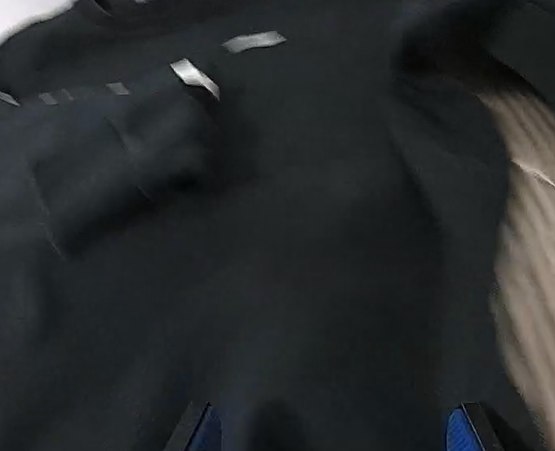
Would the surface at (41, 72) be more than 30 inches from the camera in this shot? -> no
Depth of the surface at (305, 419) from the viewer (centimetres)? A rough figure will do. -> approximately 15 centimetres
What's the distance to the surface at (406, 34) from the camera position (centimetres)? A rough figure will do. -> approximately 25 centimetres
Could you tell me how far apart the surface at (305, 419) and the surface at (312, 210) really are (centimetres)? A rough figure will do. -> approximately 9 centimetres
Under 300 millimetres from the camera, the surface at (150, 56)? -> no
